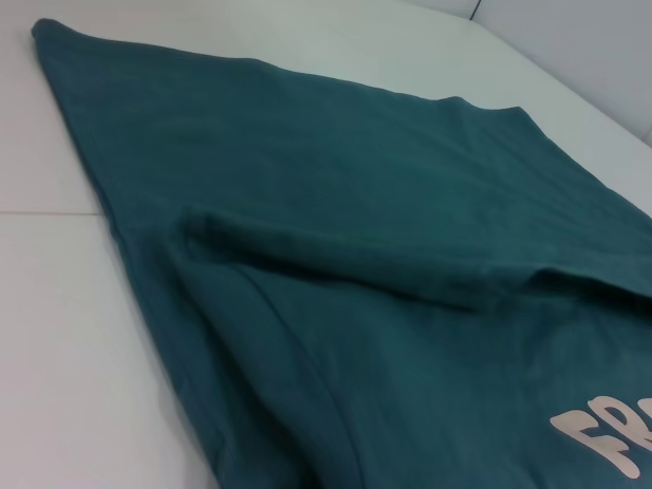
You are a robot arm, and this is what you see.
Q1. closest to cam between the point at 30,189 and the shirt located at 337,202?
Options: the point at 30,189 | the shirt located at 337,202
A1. the point at 30,189

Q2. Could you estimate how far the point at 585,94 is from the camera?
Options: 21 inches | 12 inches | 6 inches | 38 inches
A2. 38 inches

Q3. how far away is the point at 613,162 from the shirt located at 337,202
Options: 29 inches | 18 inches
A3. 18 inches

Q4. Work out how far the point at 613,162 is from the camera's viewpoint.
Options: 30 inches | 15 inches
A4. 30 inches

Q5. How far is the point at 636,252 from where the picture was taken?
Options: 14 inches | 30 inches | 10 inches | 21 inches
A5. 21 inches

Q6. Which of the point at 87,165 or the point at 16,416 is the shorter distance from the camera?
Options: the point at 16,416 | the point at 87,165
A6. the point at 16,416

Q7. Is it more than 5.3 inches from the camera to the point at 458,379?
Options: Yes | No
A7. Yes

